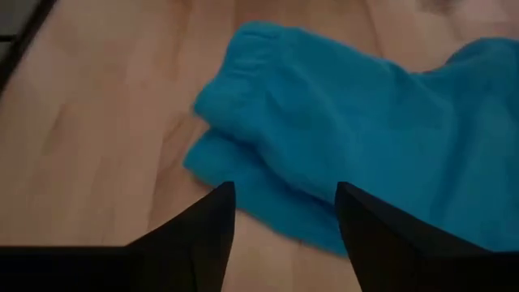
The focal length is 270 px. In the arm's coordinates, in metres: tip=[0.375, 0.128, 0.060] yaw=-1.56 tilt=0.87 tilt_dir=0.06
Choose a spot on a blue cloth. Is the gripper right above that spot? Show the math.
Blue cloth: at (323, 118)
Going straight down, the gripper lands at: (284, 228)
Error right in the picture ≈ 0.029 m
Error up in the picture ≈ 0.066 m
Picture right, in the arm's axes = (cos(yaw), sin(yaw)) = (cos(-1.56), sin(-1.56)) = (0.011, -1.000)
Picture up, in the arm's axes = (-sin(yaw), cos(yaw)) = (1.000, 0.011)
Move = error right × picture right + error up × picture up = 0.029 × (0.011, -1.000) + 0.066 × (1.000, 0.011) = (0.066, -0.028) m
Target = tip + move = (0.375, 0.128) + (0.066, -0.028) = (0.441, 0.100) m
Length of the move = √(0.066² + (-0.028)²) = 0.072 m
Lined up (within 0.02 m)? 0.072 ≥ 0.02, so no
